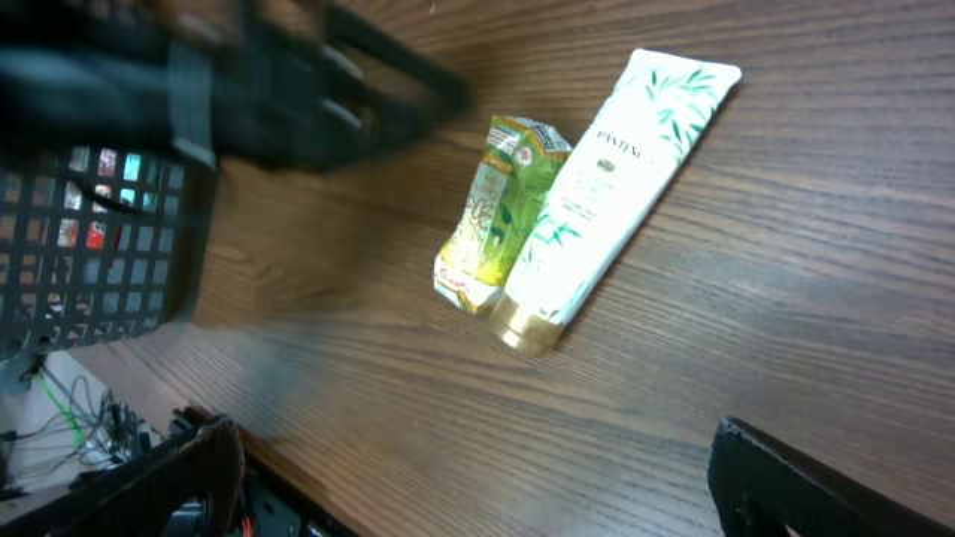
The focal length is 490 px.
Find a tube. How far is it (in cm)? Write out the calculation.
Location: (658, 111)
Edges: (502, 338), (690, 59)
Size in the image = √((690 - 502)² + (338 - 59)²) = 336 px
Physical size ≈ 21.3 cm
Distance = focal length · physical size / size in the image = 490 · 21.3 / 336 = 31.1 cm
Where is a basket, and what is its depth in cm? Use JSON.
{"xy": [100, 267], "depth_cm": 48.5}
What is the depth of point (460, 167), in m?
0.40
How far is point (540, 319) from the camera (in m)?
0.31
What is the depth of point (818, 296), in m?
0.27
